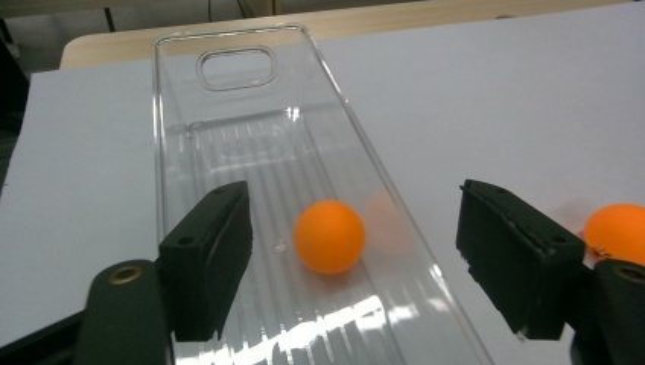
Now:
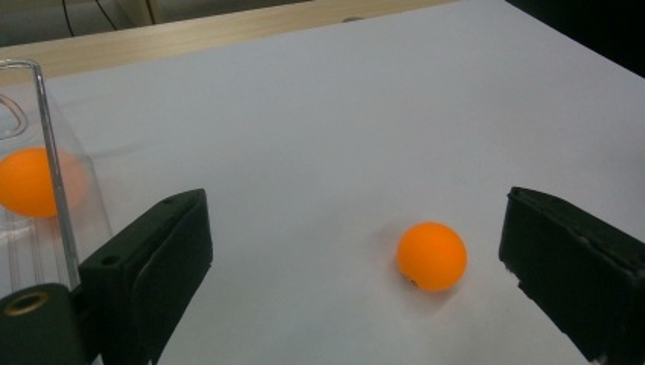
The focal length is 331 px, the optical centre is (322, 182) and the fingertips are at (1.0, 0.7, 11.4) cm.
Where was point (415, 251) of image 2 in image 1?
[610, 227]
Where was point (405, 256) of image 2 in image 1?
[597, 231]
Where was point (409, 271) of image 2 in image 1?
[602, 244]
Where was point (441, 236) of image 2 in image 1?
[638, 216]
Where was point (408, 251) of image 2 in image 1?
[601, 227]
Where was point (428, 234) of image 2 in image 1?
[624, 214]
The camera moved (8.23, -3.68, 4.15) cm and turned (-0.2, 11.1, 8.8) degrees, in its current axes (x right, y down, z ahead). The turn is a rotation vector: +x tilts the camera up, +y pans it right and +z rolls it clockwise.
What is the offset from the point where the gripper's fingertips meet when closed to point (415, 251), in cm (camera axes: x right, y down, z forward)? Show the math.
Same point in image 1: (610, 227)
Lens distortion: small
With the camera's turn undone = (610, 227) rotated by (0.2, -11.1, -8.8) degrees = (515, 186)
Disparity in x = 515 - 415 = 100 px
Pixels from centre = 515 - 322 = 193 px
Depth = (focal length * move right - pixels from centre * move ahead) / disparity = (331 * 8.23 - 193 * 4.15) / 100 = (2724.13 - 800.95) / 100 = 1923.18 / 100 = 19.2 cm
Right of the camera = (x - centre x) * depth / focal length = (415 - 322) * 19.2 / 331 = 5.4 cm
Down from the camera = (y - centre y) * depth / focal length = (251 - 182) * 19.2 / 331 = 4.0 cm
From the fingertips = (right, down, depth) - fingertips = (5.4, 4.0, 19.2) - (1.0, 0.7, 11.4) = (4.4, 3.3, 7.8) cm
Would the fingertips close on that exact spot? no
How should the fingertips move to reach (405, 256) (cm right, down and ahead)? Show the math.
Same point in image 1: (597, 231)
Lens distortion: small
With the camera's turn undone = (597, 231) rotated by (0.2, -11.1, -8.8) degrees = (506, 191)
Disparity in x = 506 - 405 = 101 px
Pixels from centre = 506 - 322 = 184 px
Depth = (focal length * move right - pixels from centre * move ahead) / disparity = (331 * 8.23 - 184 * 4.15) / 101 = (2724.13 - 763.6) / 101 = 1960.53 / 101 = 19.4 cm
Right of the camera = (x - centre x) * depth / focal length = (405 - 322) * 19.4 / 331 = 4.9 cm
Down from the camera = (y - centre y) * depth / focal length = (256 - 182) * 19.4 / 331 = 4.3 cm
From the fingertips = (right, down, depth) - fingertips = (4.9, 4.3, 19.4) - (1.0, 0.7, 11.4) = (3.9, 3.6, 8.0) cm
Would the fingertips close on that exact spot? no
